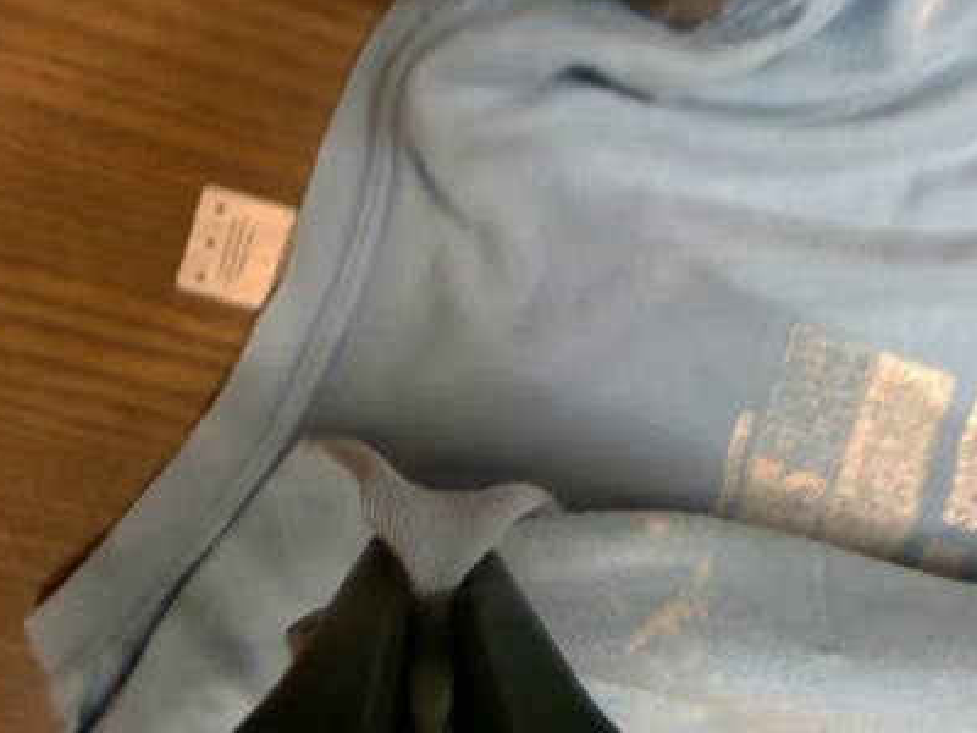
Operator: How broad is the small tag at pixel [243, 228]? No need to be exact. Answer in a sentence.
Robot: A gripper closing on the small tag at pixel [243, 228] needs an opening of about 23 mm.
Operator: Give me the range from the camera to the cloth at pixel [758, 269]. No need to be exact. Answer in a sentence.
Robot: The range from the camera to the cloth at pixel [758, 269] is 209 mm.
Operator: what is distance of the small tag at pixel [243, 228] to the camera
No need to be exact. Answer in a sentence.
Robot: The camera is separated from the small tag at pixel [243, 228] by 198 mm.
